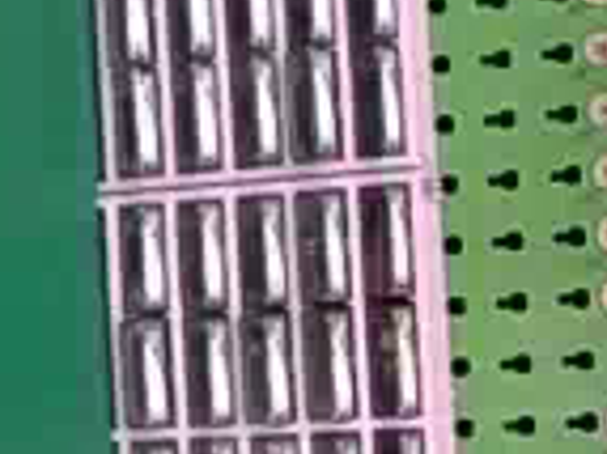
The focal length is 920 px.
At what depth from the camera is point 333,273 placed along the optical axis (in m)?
0.601

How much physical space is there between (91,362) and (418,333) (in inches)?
8.57

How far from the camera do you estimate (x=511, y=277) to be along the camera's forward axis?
2.395 ft

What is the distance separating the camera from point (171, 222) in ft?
2.087

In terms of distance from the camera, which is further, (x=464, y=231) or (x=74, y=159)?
(x=464, y=231)

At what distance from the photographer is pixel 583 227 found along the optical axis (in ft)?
2.359

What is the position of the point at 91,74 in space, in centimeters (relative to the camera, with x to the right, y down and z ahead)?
(-14.6, -10.5, 66.5)

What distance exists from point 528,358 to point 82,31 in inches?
16.39

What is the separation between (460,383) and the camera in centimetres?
73.3

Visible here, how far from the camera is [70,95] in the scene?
63.2cm

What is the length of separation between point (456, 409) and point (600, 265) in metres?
0.165

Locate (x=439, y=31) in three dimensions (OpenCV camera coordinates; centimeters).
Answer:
(11.3, -16.0, 75.9)

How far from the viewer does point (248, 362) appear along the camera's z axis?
616 millimetres

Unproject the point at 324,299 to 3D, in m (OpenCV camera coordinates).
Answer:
(0.015, 0.048, 0.604)

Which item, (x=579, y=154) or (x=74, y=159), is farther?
(x=579, y=154)

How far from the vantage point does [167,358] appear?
0.628 metres

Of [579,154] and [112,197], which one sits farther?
[579,154]

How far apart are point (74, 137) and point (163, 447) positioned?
0.706 ft

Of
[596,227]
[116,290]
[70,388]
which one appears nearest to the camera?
[70,388]

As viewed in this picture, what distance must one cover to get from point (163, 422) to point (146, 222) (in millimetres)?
136

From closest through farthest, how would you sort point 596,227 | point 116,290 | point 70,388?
point 70,388, point 116,290, point 596,227

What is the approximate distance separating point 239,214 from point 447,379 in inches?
8.37

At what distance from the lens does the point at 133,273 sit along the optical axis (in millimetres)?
641
